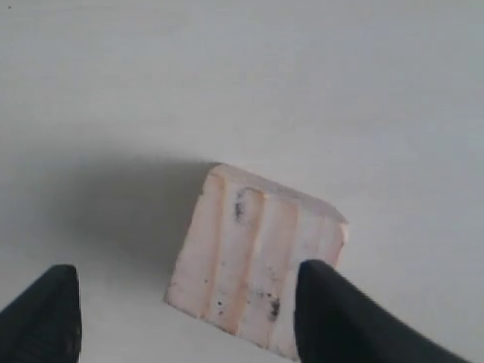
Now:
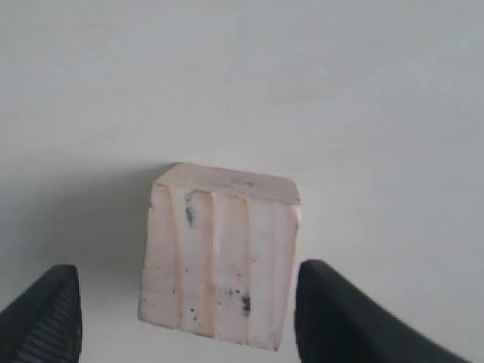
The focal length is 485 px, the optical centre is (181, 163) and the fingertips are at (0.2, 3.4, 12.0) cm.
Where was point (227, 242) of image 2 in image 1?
[269, 244]
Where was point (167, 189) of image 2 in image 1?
[221, 181]
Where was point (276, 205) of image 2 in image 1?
[325, 219]
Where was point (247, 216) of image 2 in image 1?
[295, 223]
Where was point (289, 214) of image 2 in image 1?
[337, 231]
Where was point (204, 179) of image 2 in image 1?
[254, 181]
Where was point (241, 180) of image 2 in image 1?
[288, 192]
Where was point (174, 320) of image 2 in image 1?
[199, 309]
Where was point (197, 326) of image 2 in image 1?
[221, 320]
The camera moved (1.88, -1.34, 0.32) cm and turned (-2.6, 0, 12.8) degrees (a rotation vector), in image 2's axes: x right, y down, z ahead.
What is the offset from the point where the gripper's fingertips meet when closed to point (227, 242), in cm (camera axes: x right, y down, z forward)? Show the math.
Match in image 1: (269, 244)
Lens distortion: small
With the camera's turn undone = (269, 244) rotated by (2.6, 0, -12.8) degrees = (282, 200)
Shift in x = 282 - 227 = 55 px
Pixels from centre = 282 - 181 = 101 px
Depth = (focal length · move right - pixels from centre · move ahead) / shift = (485 · 1.88 - 101 · 0.32) / 55 = (911.8 - 32.32) / 55 = 879.48 / 55 = 16.0 cm
Right of the camera = (x - centre x) · depth / focal length = (227 - 181) · 16.0 / 485 = 1.5 cm
Down from the camera = (y - centre y) · depth / focal length = (242 - 163) · 16.0 / 485 = 2.6 cm
From the fingertips = (right, down, depth) - fingertips = (1.5, 2.6, 16.0) - (0.2, 3.4, 12.0) = (1.3, -0.8, 4.0) cm
Between the fingers? no
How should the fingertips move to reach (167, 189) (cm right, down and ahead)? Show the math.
Match in image 1: (221, 181)
Lens distortion: small
With the camera's turn undone = (221, 181) rotated by (2.6, 0, -12.8) degrees = (222, 150)
Shift in x = 222 - 167 = 55 px
Pixels from centre = 222 - 181 = 41 px
Depth = (focal length · move right - pixels from centre · move ahead) / shift = (485 · 1.88 - 41 · 0.32) / 55 = (911.8 - 13.12) / 55 = 898.68 / 55 = 16.3 cm
Right of the camera = (x - centre x) · depth / focal length = (167 - 181) · 16.3 / 485 = -0.5 cm
Down from the camera = (y - centre y) · depth / focal length = (189 - 163) · 16.3 / 485 = 0.9 cm
From the fingertips = (right, down, depth) - fingertips = (-0.5, 0.9, 16.3) - (0.2, 3.4, 12.0) = (-0.7, -2.5, 4.3) cm
Between the fingers? no
